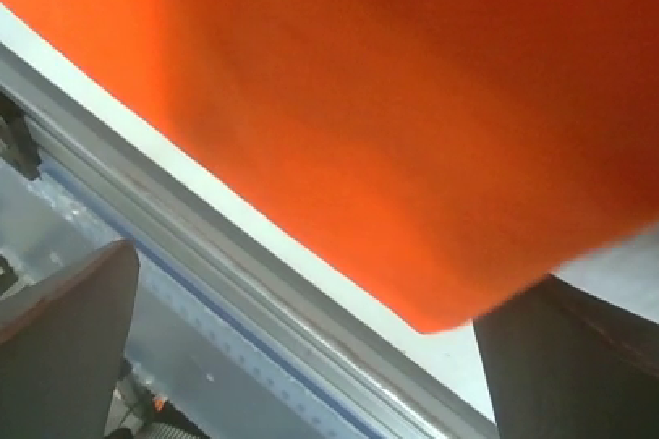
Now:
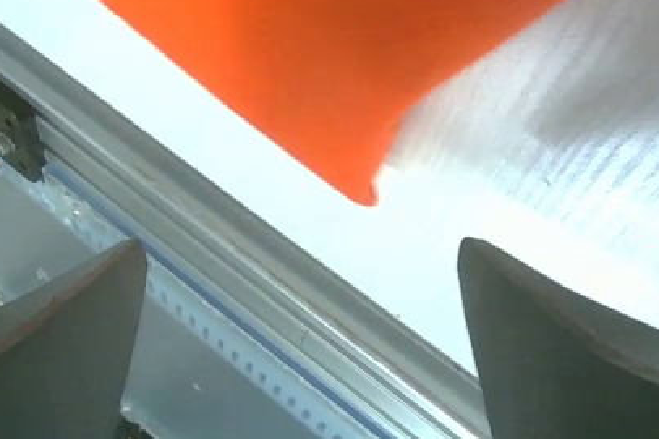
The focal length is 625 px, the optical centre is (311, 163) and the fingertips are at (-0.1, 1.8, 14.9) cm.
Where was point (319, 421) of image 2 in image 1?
[329, 429]
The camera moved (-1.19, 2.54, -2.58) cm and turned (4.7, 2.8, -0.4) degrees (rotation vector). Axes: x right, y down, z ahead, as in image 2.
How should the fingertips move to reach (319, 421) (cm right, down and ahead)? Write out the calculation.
In image 1: (329, 429)
Lens distortion: small
Corrected for the turn = (329, 429) rotated by (-4.7, -2.8, 0.4) degrees = (296, 492)
Parallax in y = 492 - 421 = 71 px
Pixels from centre = 492 - 163 = 329 px
Depth = (focal length * move down - pixels from centre * move ahead) / parallax = (625 * 2.54 - 329 * (-2.58)) / 71 = (1587.5 - (-848.82)) / 71 = 2436.32 / 71 = 34.3 cm
Right of the camera: about 0.4 cm
Down from the camera: about 14.4 cm
From the fingertips = (right, down, depth) - fingertips = (0.4, 14.4, 34.3) - (-0.1, 1.8, 14.9) = (0.5, 12.6, 19.4) cm
Between the fingers? no
